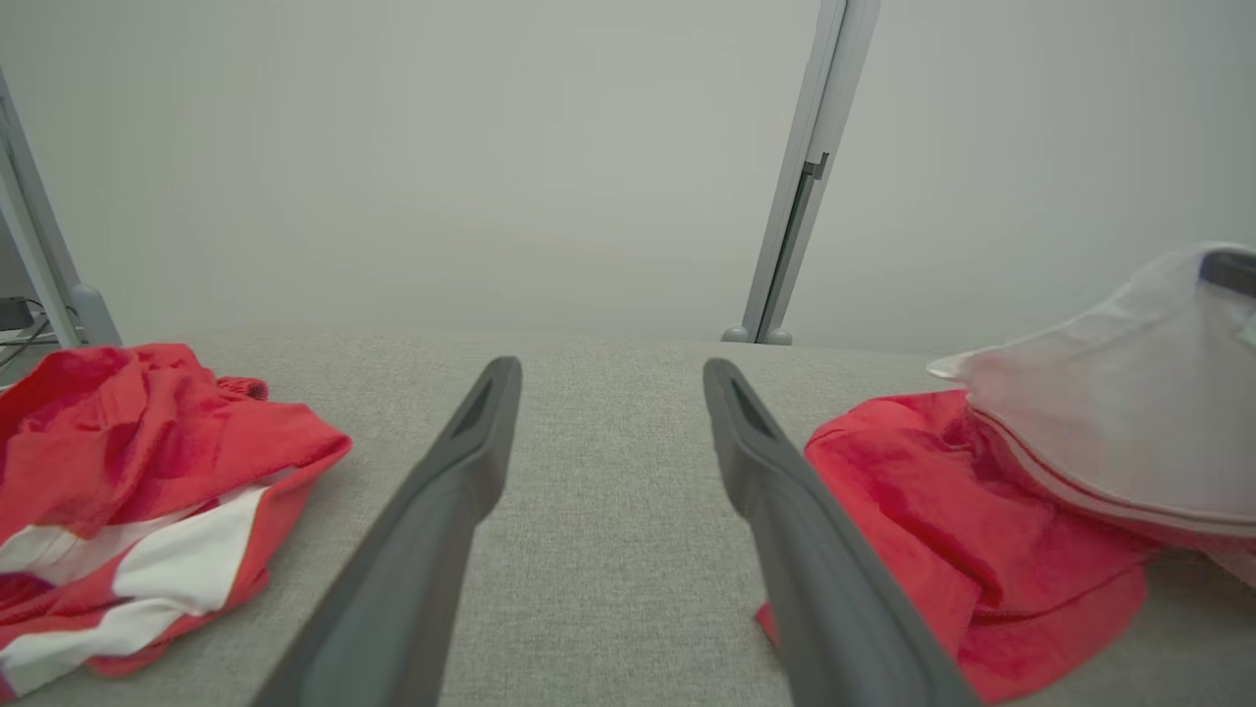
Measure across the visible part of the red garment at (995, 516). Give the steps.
Physical span ≈ 15.6 cm
Edge pixels: (908, 395), (1094, 653)
Span in pixels = √((1094 - 908)² + (653 - 395)²) = 318 px
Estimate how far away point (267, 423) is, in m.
0.22
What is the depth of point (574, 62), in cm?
56.6
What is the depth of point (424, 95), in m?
0.57
